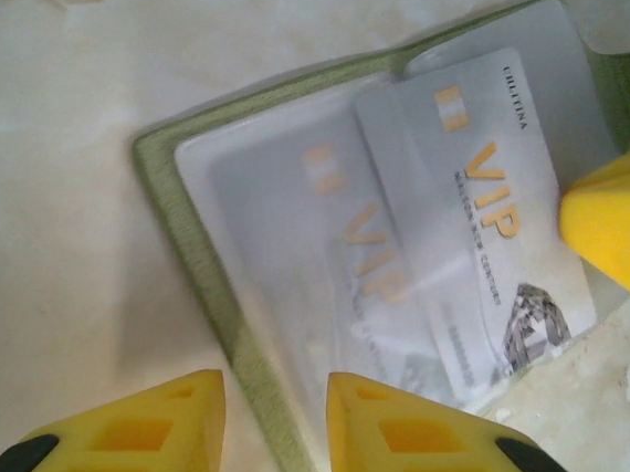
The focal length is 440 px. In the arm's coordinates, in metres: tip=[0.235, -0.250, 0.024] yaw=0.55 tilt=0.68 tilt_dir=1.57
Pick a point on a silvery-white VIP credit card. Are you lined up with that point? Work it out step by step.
Silvery-white VIP credit card: at (479, 209)
Where the gripper would land, going straight down: (258, 382)
Error right in the image ≈ 0.059 m
Error up in the image ≈ 0.044 m
Image right, in the arm's axes = (cos(yaw), sin(yaw)) = (cos(0.55), sin(0.55)) = (0.853, 0.523)
Image up, in the arm's axes = (-sin(yaw), cos(yaw)) = (-0.523, 0.853)
Move = error right × image right + error up × image up = 0.059 × (0.853, 0.523) + 0.044 × (-0.523, 0.853) = (0.027, 0.068) m
Goal = tip + move = (0.235, -0.250) + (0.027, 0.068) = (0.262, -0.182) m
Distance to move = √(0.027² + 0.068²) = 0.073 m
Lined up (within 0.02 m)? 0.073 ≥ 0.02, so no
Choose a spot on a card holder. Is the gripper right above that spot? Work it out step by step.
Card holder: at (202, 286)
Where the gripper would land, going straight down: (258, 382)
Error right in the image ≈ -0.013 m
Error up in the image ≈ 0.022 m
Image right, in the arm's axes = (cos(yaw), sin(yaw)) = (cos(0.55), sin(0.55)) = (0.853, 0.523)
Image up, in the arm's axes = (-sin(yaw), cos(yaw)) = (-0.523, 0.853)
Move = error right × image right + error up × image up = -0.013 × (0.853, 0.523) + 0.022 × (-0.523, 0.853) = (-0.023, 0.012) m
Goal = tip + move = (0.235, -0.250) + (-0.023, 0.012) = (0.212, -0.238) m
Distance to move = √((-0.023)² + 0.012²) = 0.026 m
Lined up (within 0.02 m)? 0.026 ≥ 0.02, so no
